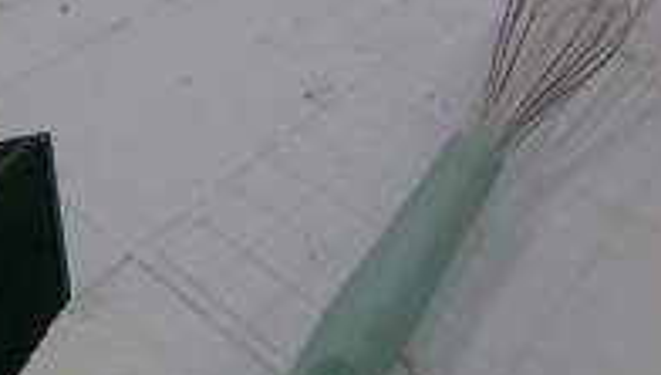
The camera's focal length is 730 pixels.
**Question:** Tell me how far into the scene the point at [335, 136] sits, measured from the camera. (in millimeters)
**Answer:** 301 millimeters

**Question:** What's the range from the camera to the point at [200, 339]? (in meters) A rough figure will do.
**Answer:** 0.24 meters

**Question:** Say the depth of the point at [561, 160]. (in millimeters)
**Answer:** 285 millimeters

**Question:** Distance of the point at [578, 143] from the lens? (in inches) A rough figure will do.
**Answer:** 11 inches

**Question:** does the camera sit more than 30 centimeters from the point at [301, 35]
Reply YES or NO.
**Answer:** YES

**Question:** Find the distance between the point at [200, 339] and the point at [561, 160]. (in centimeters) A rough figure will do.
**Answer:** 15 centimeters

